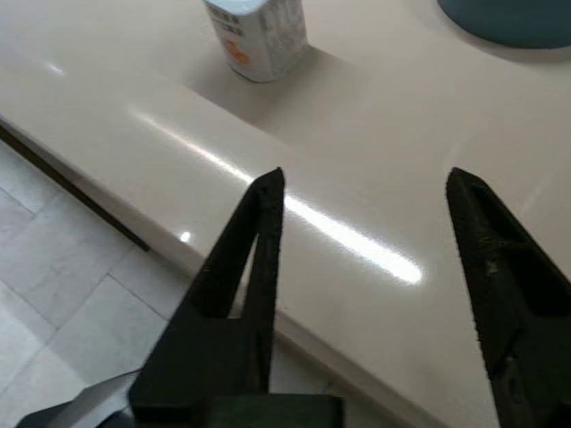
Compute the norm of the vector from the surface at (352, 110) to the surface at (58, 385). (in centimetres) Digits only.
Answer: 123.5
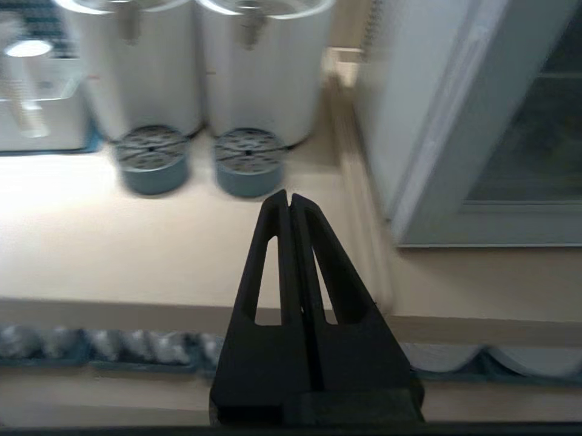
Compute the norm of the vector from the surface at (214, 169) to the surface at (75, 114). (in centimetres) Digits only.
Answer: 25.9
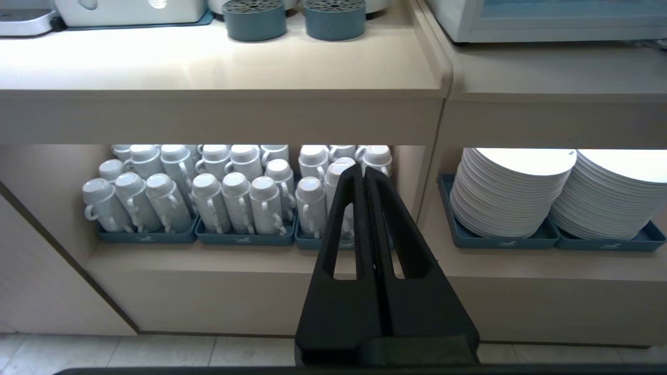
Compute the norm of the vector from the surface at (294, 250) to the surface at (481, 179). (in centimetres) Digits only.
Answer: 50.6
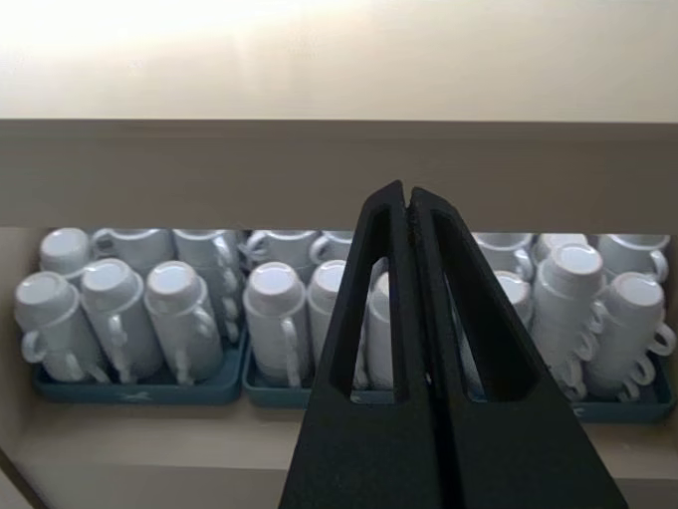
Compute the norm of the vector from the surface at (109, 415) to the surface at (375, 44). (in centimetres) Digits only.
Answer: 60.7
